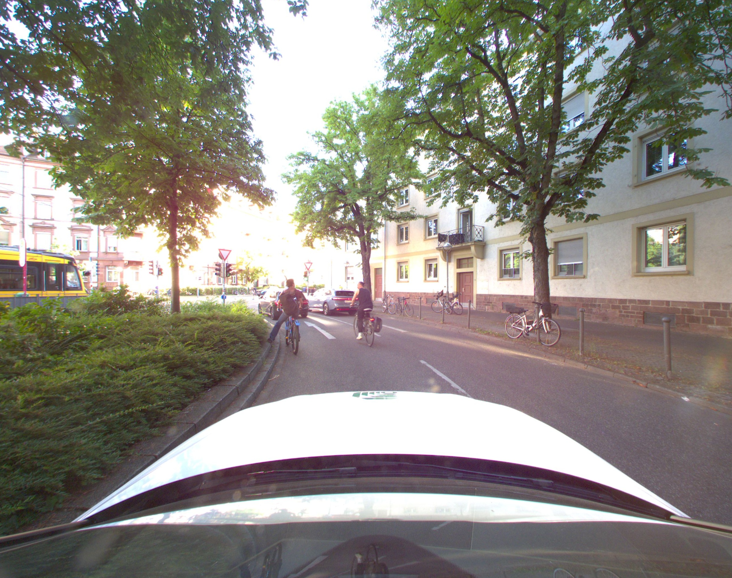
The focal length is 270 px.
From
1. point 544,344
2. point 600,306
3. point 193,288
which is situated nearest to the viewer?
point 544,344

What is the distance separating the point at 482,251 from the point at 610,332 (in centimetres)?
820

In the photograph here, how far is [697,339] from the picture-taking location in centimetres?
712

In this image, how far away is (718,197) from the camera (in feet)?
24.4

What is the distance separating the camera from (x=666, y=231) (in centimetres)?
875

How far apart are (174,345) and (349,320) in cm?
907

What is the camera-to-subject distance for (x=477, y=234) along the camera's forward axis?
1629 cm

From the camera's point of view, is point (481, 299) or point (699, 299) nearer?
point (699, 299)

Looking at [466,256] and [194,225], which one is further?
[466,256]

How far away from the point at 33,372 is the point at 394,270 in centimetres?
2088

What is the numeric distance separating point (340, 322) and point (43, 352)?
886cm

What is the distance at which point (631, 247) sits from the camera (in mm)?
9492

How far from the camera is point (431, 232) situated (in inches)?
788

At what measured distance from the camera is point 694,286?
7.93 m

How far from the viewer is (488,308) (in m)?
15.6

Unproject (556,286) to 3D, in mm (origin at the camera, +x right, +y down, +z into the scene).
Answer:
(8201, -19, 12111)

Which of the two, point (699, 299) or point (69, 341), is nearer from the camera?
point (69, 341)

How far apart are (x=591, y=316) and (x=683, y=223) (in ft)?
13.1

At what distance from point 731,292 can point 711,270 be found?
70 cm

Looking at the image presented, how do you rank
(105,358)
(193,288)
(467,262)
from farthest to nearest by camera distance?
(193,288)
(467,262)
(105,358)

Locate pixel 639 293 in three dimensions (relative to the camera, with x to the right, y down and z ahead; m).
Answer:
(9.08, 0.20, 9.27)

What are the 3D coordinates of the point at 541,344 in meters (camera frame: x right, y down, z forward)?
(4.39, 1.46, 7.07)

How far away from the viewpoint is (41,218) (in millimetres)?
33578
